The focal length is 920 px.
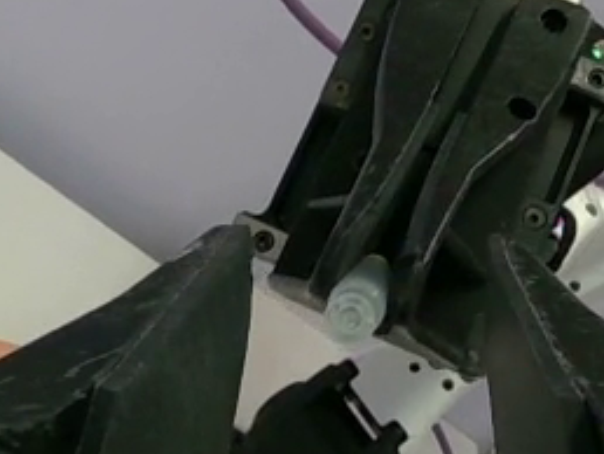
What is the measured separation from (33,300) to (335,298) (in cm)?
54.8

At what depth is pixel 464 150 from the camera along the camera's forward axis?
0.199m

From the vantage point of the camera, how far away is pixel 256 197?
2.695ft

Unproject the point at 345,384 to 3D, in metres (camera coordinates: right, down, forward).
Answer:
(0.026, 0.091, 0.542)

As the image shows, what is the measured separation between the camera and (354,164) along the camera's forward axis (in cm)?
24.1

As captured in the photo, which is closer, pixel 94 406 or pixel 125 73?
pixel 94 406

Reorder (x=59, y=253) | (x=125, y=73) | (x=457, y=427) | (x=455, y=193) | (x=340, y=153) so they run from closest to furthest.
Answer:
(x=455, y=193) < (x=340, y=153) < (x=59, y=253) < (x=125, y=73) < (x=457, y=427)

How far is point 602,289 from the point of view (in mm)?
553

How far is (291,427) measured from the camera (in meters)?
0.537

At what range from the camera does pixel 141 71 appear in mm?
784

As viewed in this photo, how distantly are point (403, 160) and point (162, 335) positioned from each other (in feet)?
0.334

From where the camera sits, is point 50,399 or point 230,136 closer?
point 50,399

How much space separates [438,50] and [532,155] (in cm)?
3.8

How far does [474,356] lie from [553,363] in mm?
141

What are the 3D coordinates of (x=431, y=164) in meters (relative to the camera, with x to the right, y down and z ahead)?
(0.028, -0.013, 0.196)

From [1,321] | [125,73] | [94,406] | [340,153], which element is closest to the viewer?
[94,406]

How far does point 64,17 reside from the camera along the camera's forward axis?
0.772 meters

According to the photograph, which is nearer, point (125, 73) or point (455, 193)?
point (455, 193)

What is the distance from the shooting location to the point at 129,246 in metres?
0.801

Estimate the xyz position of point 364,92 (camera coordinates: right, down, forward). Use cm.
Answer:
(1.7, -3.6, 24.5)

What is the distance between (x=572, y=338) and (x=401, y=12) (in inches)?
6.02

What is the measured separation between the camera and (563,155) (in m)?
0.250

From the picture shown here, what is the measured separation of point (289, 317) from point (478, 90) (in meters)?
0.652
